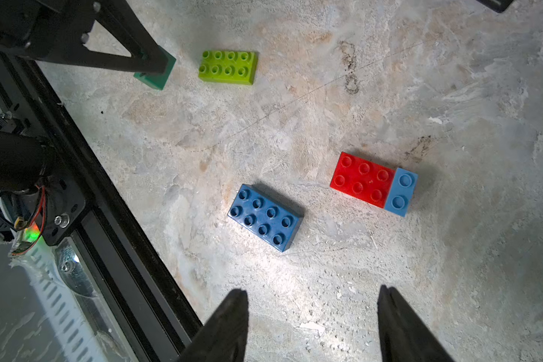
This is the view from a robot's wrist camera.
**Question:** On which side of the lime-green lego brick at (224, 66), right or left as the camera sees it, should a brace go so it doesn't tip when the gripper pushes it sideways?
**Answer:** Left

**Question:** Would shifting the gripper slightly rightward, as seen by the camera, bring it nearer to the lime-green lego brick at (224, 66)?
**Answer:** No

